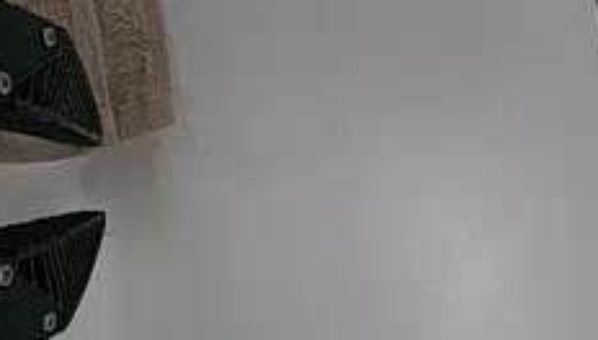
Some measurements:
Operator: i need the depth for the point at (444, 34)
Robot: 272 millimetres.
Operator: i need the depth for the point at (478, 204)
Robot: 276 millimetres.
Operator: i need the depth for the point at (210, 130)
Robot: 235 millimetres.
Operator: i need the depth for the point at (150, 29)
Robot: 223 millimetres.
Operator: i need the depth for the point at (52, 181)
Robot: 215 millimetres.
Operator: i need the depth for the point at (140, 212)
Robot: 225 millimetres.
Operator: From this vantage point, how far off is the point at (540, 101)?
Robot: 289 millimetres.
